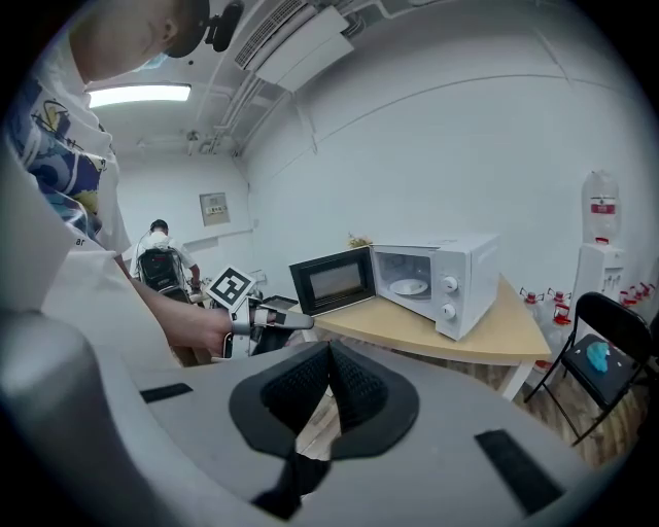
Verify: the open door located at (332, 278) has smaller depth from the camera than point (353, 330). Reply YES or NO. NO
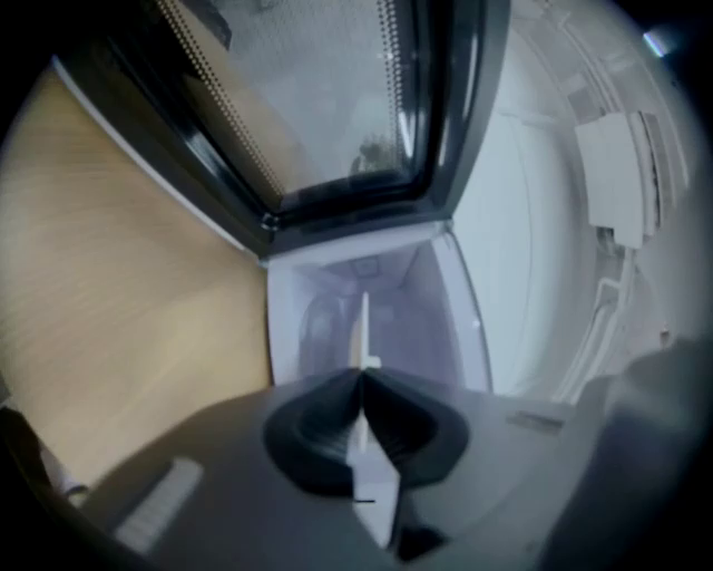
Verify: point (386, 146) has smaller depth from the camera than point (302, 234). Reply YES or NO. YES
